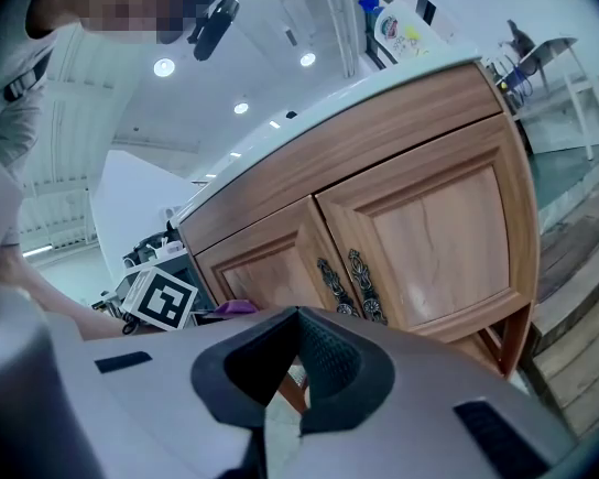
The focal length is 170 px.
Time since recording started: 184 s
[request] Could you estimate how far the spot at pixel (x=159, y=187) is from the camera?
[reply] Around 3150 mm.
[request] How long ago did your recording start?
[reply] 184 seconds ago
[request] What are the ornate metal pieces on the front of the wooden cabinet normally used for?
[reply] Pulling the doors open
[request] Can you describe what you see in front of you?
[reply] I see a wooden cabinet with two doors and a light-coloured top, with a person at the left, a black-and-white square marker nearby and ceiling lights overhead.
